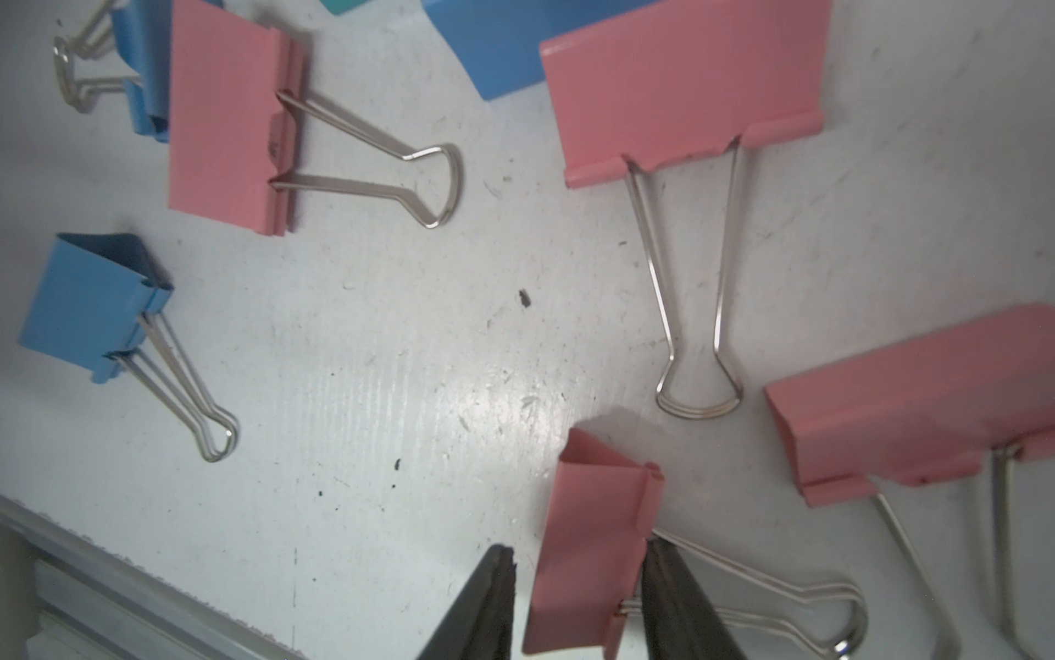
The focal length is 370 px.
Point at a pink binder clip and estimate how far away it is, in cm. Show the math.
Location: (236, 62)
Opposite edges: (171, 100), (460, 181)
Size in pixels = √((460 - 171)² + (181 - 100)²) = 300 px
Physical size ≈ 7.6 cm
Distance from the camera = focal length × physical size / size in pixels = 370 × 7.6 / 300 = 9.4 cm
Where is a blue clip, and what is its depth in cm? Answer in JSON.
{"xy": [492, 33], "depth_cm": 7.4}
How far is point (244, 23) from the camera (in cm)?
9.0
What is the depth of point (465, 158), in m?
0.092
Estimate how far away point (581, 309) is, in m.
0.090
